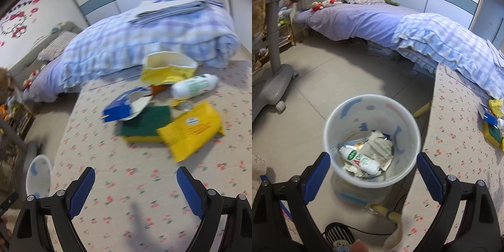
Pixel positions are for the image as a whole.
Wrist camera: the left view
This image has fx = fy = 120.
pixel (187,90) distance to camera = 19.6 centimetres
depth of the white bottle seen at (193,86) = 19.4 centimetres
d(the table seen at (154,184), the yellow carton seen at (168,69)) = 23.2 centimetres
front-most of the yellow packet seen at (191,130), the yellow carton seen at (168,69) = The yellow packet
sensor-to-table seen at (154,184) distance = 16.3 centimetres
depth reading for pixel (203,67) = 25.1 centimetres
which nearer pixel (87,188) or pixel (199,100) = Pixel (87,188)
